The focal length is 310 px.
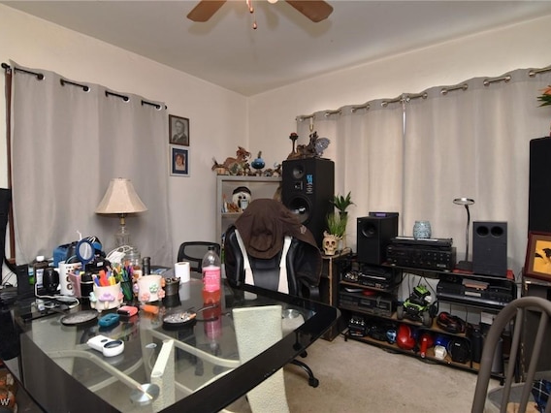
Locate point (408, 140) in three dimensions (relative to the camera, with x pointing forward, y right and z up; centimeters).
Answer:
(274, 117, 58)

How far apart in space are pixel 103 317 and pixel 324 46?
256cm

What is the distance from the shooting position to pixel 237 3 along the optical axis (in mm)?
2042

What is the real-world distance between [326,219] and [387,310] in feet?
3.03

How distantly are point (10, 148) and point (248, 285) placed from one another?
1821 mm

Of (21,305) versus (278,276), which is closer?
(21,305)

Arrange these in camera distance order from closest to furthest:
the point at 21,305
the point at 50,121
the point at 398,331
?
the point at 21,305 < the point at 50,121 < the point at 398,331

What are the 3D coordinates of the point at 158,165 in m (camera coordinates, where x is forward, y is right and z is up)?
(2.79, -1.07, 0.38)

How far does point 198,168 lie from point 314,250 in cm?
174

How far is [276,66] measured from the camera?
9.91ft

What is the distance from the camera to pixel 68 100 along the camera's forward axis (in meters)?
2.22

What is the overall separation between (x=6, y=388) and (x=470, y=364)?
9.02 ft

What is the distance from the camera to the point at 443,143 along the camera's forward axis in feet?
8.50

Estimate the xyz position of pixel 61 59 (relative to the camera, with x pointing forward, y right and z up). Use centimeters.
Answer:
(224, -159, 109)

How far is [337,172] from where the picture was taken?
313 cm

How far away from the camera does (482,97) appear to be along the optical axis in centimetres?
242

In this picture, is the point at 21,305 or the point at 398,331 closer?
the point at 21,305

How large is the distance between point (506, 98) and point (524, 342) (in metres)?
1.69

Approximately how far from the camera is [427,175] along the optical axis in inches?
104

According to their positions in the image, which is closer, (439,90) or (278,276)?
(278,276)

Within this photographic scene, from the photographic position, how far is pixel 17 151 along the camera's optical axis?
1.98 m

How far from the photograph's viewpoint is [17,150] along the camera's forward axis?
1.98 meters

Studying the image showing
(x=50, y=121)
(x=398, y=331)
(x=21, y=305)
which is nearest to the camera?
(x=21, y=305)
